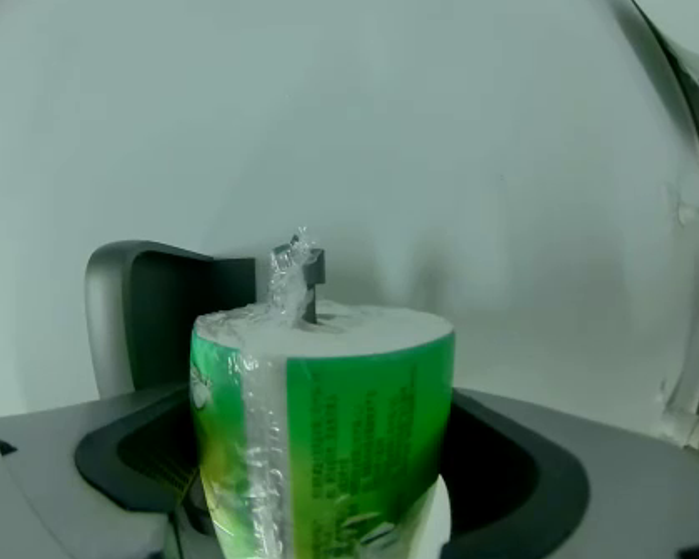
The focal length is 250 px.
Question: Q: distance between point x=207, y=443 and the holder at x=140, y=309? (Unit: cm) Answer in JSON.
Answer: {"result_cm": 5.8}

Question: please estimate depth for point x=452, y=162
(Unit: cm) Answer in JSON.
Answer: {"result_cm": 18.0}

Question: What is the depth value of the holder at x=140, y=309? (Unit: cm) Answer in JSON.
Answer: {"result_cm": 8.1}

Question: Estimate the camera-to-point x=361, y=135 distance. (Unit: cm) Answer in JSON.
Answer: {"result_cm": 17.0}

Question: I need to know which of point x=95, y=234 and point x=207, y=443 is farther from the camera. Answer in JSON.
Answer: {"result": "point x=95, y=234"}

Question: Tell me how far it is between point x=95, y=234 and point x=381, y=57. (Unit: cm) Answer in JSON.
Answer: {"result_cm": 28.3}

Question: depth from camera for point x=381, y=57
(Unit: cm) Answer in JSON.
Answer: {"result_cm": 16.7}

